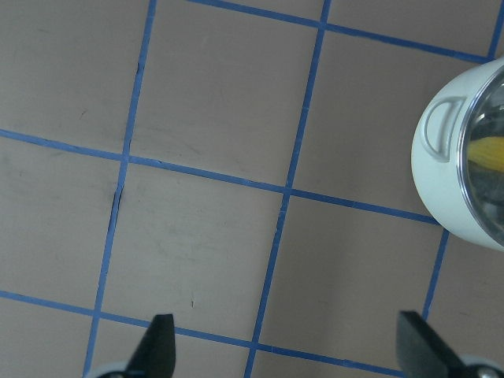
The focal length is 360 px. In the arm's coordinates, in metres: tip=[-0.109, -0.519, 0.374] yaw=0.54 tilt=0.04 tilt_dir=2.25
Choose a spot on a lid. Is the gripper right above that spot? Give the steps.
Lid: at (482, 135)
Where the gripper would land: (264, 214)
Offset right in the picture ≈ 0.275 m
Offset up in the picture ≈ 0.106 m
Picture right, in the arm's axes = (cos(yaw), sin(yaw)) = (cos(0.54), sin(0.54)) = (0.858, 0.514)
Picture up, in the arm's axes = (-sin(yaw), cos(yaw)) = (-0.514, 0.858)
Move = offset right × picture right + offset up × picture up = 0.275 × (0.858, 0.514) + 0.106 × (-0.514, 0.858) = (0.181, 0.232) m
Target = tip + move = (-0.109, -0.519) + (0.181, 0.232) = (0.072, -0.287) m
Length of the move = √(0.181² + 0.232²) = 0.294 m
Lined up (within 0.02 m)? 0.294 ≥ 0.02, so no
